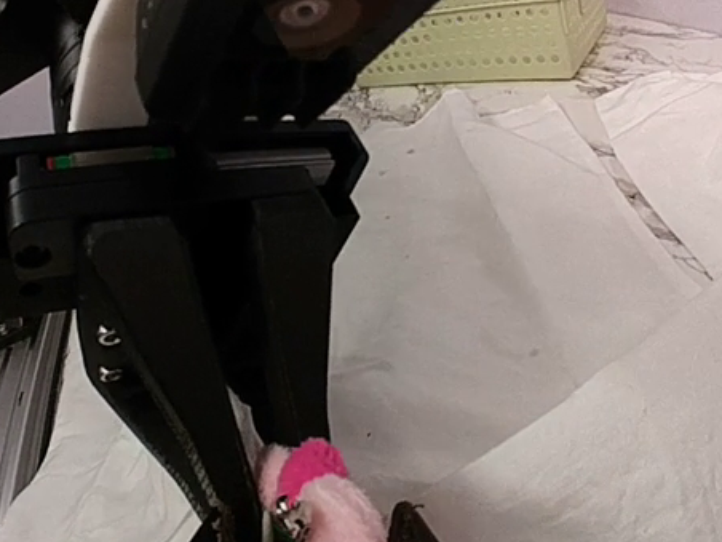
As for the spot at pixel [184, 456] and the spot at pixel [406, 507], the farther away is the spot at pixel [184, 456].
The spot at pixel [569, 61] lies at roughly 46.1 centimetres from the camera.
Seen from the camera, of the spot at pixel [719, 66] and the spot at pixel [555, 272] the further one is the spot at pixel [719, 66].
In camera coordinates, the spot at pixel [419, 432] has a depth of 21.3 centimetres.
